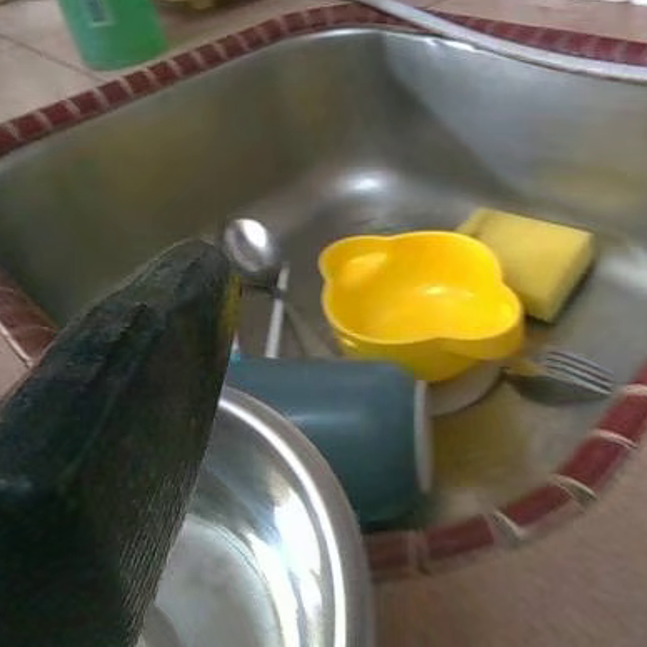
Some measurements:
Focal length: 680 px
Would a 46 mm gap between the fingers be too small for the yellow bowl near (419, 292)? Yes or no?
Yes.

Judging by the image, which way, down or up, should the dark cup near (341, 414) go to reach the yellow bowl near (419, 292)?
Up.

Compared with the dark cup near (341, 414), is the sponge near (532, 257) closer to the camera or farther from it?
Farther.

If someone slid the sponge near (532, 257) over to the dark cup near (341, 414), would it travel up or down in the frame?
Down.

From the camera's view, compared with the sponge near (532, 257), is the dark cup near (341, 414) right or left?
Left.

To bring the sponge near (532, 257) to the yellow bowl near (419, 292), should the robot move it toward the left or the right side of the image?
Left.

